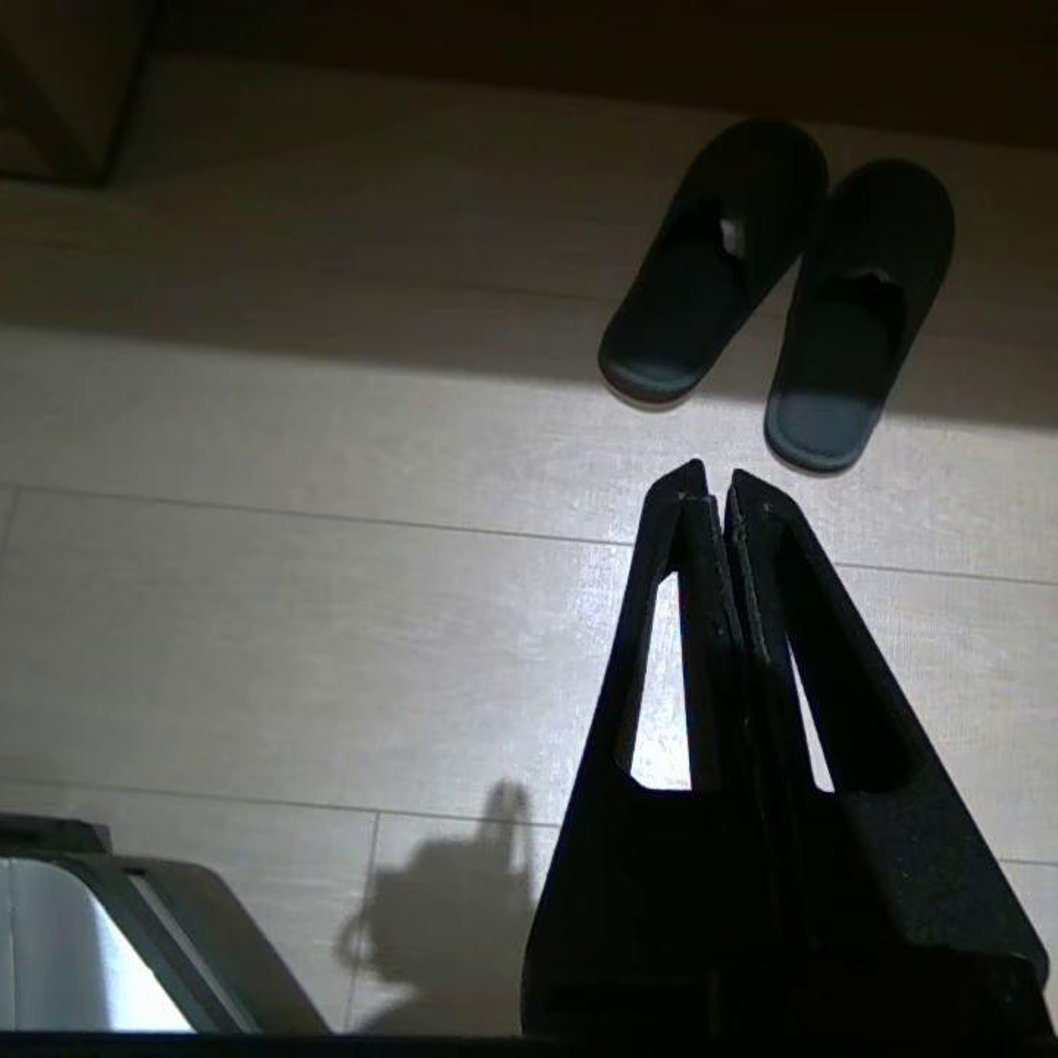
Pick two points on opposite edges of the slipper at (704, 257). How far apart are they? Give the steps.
Physical size ≈ 9.6 cm
Edge pixels: (659, 233), (767, 290)
Apparent size = sqrt((767 - 659)^2 + (290 - 233)^2) = 122 px
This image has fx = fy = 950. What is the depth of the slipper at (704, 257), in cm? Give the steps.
Depth = focal length * physical size / apparent size = 950 * 9.6 / 122 = 74.8 cm
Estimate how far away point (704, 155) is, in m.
0.77
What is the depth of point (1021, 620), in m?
0.68
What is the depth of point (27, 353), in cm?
68.8
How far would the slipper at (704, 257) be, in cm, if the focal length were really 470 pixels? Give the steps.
Depth = focal length * physical size / apparent size = 470 * 9.6 / 122 = 37.0 cm
